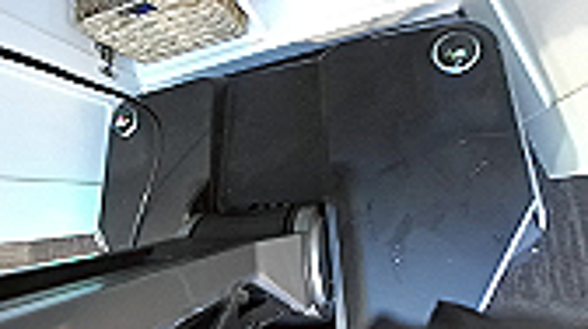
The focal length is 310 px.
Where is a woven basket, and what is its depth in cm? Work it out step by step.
Location: (159, 29)
Endpoints: (85, 31), (243, 31)
Apparent span = 243 - 85 = 158 px
Real span ~ 32.2 cm
Distance = focal length * real span / apparent span = 310 * 32.2 / 158 = 63.2 cm
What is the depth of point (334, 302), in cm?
35.4
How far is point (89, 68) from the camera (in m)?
0.67
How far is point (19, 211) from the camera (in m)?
0.51
